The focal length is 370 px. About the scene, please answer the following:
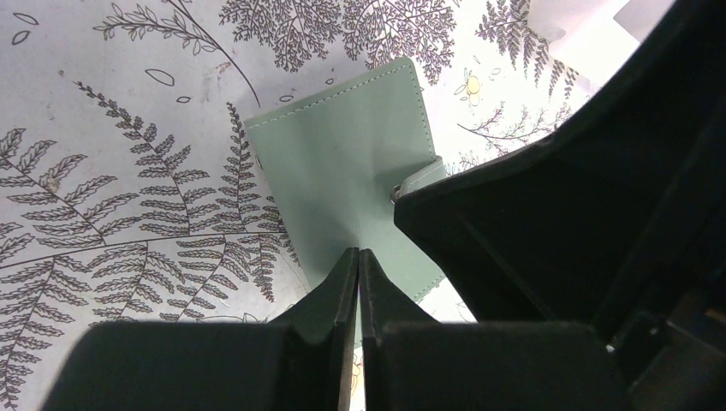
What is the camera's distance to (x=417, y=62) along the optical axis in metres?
0.179

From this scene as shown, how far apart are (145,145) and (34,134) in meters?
0.027

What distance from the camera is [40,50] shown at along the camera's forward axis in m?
0.102

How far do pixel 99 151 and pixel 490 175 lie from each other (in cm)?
11.5

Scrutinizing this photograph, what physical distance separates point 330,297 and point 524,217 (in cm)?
5.3

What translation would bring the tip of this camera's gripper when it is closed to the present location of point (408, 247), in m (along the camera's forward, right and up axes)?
(0.023, 0.023, 0.001)

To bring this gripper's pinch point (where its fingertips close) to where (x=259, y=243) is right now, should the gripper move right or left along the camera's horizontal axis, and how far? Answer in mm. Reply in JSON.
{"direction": "left", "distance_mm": 39}

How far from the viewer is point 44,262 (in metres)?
0.108

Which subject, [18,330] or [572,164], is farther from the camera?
[18,330]

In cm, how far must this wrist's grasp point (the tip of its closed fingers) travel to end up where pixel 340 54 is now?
8.5

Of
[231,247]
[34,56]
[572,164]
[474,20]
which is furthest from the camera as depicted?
[474,20]

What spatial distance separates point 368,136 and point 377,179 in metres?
0.018

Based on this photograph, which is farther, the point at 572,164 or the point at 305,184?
the point at 305,184

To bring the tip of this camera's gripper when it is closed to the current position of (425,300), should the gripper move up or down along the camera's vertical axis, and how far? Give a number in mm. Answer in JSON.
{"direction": "down", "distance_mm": 30}

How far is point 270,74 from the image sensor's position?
14.0 centimetres

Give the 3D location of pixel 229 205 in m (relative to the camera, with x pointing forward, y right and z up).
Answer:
(0.136, -0.050, 0.001)

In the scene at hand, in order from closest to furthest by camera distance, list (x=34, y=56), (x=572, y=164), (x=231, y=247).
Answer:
(x=572, y=164), (x=34, y=56), (x=231, y=247)

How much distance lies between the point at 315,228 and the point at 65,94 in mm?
88

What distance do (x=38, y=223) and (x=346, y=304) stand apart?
0.094m

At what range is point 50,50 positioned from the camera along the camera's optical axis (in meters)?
0.104

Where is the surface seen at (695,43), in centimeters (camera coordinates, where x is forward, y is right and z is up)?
(5.1, 4.6, 2.3)

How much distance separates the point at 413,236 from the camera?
5.21 inches

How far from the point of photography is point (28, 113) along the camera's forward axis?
102mm

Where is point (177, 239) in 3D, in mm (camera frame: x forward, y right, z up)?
(127, -65, -10)

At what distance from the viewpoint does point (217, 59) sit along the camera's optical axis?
128 millimetres

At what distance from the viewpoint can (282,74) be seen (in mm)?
142

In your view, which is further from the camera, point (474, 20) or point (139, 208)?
point (474, 20)
